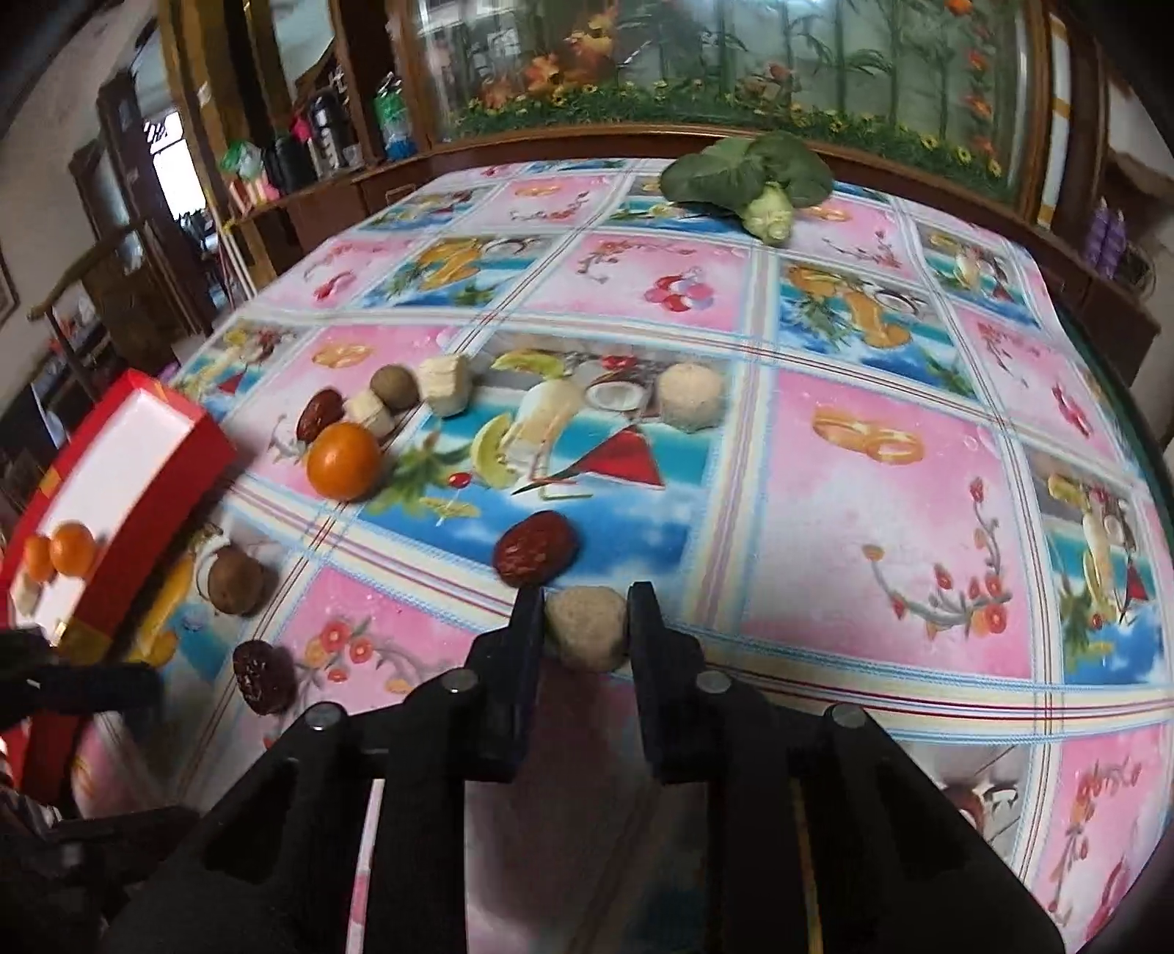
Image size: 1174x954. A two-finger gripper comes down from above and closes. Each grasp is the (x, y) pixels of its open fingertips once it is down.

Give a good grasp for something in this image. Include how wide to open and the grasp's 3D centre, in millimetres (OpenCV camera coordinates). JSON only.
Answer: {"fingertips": [[630, 404], [748, 417]], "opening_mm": 47, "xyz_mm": [42, -29, 173]}

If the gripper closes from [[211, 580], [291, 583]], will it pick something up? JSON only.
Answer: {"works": true}

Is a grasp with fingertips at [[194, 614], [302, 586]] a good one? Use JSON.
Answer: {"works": true}

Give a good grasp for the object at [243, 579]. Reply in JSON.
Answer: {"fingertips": [[217, 641], [272, 545]]}

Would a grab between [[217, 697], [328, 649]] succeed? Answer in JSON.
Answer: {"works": true}

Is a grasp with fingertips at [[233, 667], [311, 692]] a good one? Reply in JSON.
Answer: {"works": true}

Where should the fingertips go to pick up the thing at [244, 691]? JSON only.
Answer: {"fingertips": [[232, 693], [309, 667]]}

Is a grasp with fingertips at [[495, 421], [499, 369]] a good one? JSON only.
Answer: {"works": false, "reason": "slips"}

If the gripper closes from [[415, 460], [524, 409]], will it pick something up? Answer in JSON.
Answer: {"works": false, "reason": "misses"}

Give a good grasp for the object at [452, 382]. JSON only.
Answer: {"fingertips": [[406, 418], [501, 379]]}

